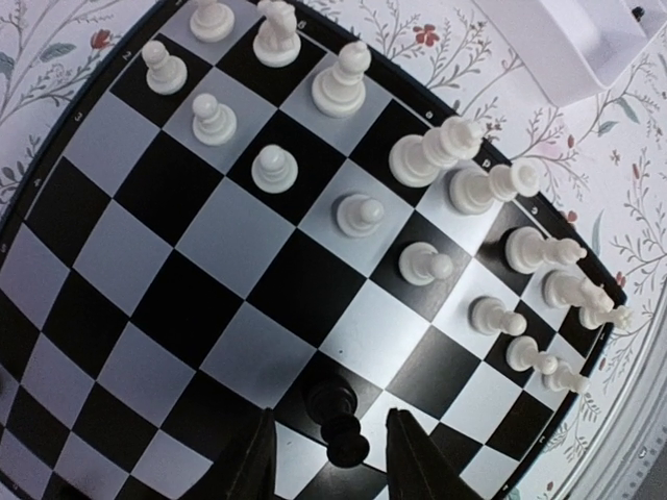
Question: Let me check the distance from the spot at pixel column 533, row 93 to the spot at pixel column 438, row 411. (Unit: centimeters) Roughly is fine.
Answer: 17 cm

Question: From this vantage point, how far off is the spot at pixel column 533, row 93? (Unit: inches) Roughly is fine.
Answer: 6 in

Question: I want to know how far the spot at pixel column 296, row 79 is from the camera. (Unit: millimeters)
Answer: 124 mm

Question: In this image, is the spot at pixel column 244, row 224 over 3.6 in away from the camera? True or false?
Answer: True

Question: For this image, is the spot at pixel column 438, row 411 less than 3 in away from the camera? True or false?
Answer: False

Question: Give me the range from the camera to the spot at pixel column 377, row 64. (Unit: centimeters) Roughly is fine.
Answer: 13 cm

